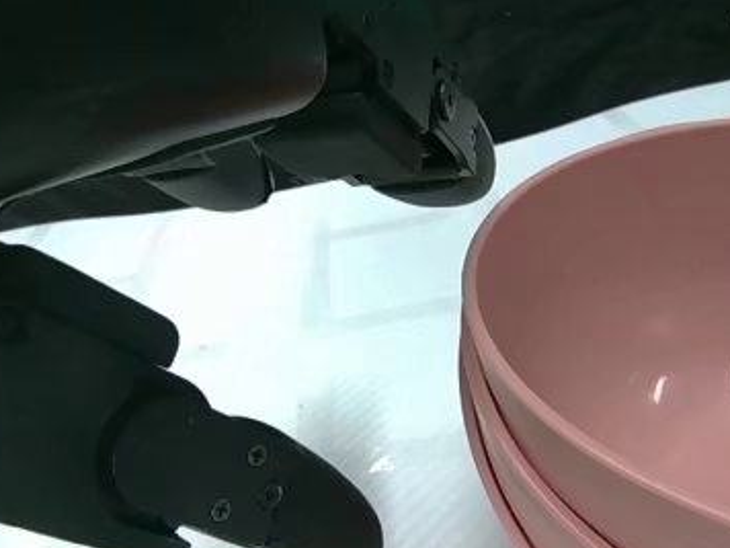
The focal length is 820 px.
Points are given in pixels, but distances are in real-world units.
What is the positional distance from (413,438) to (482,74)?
1.751 ft

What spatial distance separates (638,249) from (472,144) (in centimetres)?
7.3

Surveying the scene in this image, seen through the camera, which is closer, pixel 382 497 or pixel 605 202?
pixel 605 202

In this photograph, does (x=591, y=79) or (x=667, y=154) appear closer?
(x=667, y=154)

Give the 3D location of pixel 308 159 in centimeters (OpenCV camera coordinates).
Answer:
(-0.9, -1.8, 12.7)

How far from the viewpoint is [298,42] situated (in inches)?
3.36

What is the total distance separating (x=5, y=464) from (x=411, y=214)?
13.40 inches

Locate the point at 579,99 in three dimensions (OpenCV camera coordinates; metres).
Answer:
(0.194, -0.158, 0.748)

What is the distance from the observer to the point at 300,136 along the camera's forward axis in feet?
0.389

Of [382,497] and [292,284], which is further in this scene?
[292,284]

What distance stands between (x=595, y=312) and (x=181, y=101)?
0.142m

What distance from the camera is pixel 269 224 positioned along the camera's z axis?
443 mm

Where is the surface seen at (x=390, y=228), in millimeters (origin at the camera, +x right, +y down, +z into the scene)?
(13, -22, 407)

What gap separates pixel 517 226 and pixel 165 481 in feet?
0.331

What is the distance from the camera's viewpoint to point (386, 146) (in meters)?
0.119

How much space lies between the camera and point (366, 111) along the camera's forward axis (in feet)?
0.370

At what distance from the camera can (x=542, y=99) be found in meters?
0.747

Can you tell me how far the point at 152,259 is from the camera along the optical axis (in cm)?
42.9

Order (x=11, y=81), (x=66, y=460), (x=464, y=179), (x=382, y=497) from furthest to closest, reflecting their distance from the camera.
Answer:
(x=382, y=497) → (x=464, y=179) → (x=66, y=460) → (x=11, y=81)

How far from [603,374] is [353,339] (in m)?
0.137

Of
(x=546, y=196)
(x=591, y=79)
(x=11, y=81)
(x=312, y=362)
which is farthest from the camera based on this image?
(x=591, y=79)

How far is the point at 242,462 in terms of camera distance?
11.7 cm

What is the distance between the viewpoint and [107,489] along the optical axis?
99 mm
